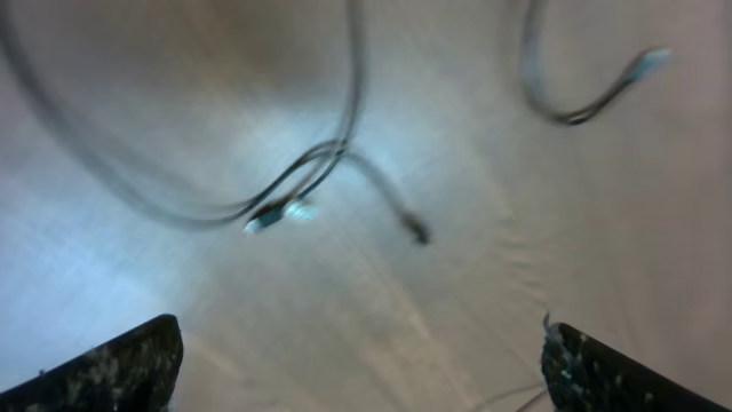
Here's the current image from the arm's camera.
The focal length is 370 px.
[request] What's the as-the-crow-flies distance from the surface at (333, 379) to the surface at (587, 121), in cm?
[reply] ~33.9 centimeters
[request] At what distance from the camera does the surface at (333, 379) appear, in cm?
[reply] Around 36.5 centimeters.
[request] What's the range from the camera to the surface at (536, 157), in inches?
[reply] 13.0 inches.
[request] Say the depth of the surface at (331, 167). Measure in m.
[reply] About 0.283 meters.
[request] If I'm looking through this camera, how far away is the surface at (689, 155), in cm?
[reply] Looks like 38.0 centimeters.
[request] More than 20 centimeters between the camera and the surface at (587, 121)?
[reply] yes
